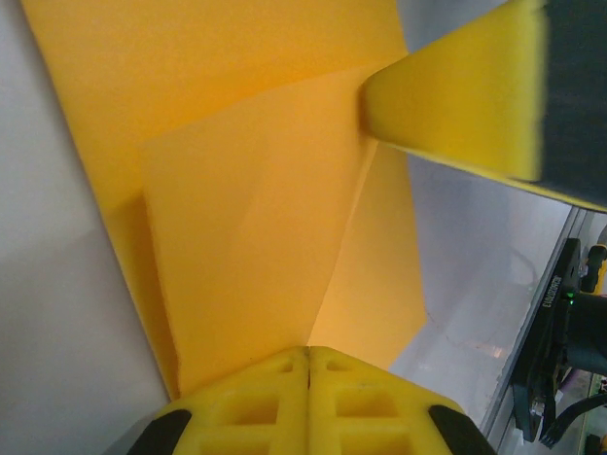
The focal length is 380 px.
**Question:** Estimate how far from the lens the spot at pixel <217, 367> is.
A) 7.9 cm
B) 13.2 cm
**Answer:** A)

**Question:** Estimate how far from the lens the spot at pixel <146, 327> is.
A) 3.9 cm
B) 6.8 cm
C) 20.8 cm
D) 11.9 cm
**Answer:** B)

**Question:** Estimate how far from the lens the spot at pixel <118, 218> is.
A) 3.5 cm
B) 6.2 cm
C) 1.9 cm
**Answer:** B)

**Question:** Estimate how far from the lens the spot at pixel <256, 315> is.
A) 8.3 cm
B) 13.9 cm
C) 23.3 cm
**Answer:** A)

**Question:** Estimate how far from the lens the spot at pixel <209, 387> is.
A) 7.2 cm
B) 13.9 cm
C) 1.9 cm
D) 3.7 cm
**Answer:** A)

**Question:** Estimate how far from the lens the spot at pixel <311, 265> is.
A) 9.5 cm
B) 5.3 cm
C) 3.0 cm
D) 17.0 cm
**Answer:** A)

